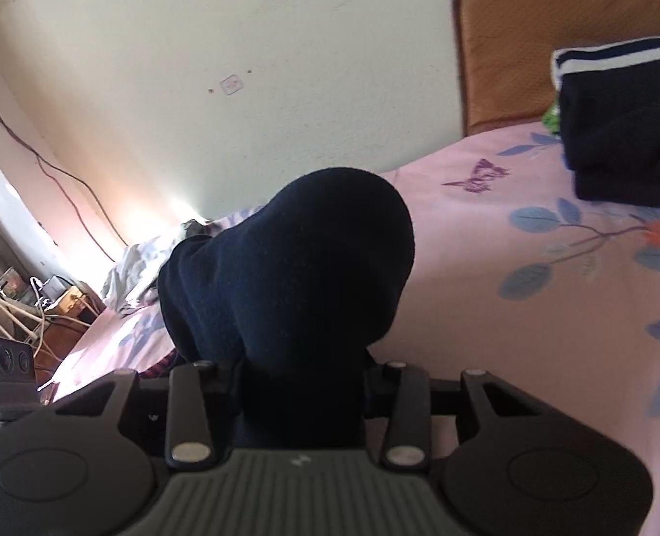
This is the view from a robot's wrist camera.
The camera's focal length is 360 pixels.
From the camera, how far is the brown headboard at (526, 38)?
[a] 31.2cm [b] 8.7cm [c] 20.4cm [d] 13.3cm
a

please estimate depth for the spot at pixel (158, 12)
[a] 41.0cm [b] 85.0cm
a

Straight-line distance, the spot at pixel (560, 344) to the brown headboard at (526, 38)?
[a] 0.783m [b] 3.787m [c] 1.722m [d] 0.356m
d

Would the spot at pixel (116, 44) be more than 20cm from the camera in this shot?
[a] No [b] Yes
b

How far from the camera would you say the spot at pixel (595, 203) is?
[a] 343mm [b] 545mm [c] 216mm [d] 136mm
c

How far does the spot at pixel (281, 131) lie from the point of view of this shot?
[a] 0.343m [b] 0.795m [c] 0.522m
c

